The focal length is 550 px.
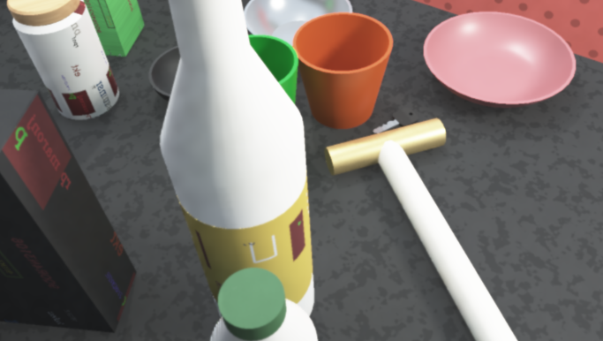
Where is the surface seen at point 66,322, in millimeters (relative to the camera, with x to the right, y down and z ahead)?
(-177, 114, 416)

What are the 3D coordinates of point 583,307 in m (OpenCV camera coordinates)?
(0.212, 0.103, 0.417)

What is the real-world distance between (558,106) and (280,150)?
39.5cm

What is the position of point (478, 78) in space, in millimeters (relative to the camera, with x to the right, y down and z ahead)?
(186, -97, 585)

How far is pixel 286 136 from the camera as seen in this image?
27.6 centimetres

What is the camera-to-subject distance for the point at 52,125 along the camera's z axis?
321 mm

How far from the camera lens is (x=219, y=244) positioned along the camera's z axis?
12.25 inches

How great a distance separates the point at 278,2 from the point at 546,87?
0.32 meters

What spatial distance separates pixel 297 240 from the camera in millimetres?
335

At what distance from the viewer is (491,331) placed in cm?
38.3

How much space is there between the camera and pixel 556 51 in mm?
576

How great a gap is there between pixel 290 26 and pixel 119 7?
0.20 meters

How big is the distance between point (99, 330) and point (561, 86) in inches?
18.32

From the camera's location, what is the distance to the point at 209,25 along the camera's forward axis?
0.743 feet

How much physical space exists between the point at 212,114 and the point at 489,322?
0.25 metres

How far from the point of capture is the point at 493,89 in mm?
572

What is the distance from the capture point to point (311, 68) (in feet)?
1.61
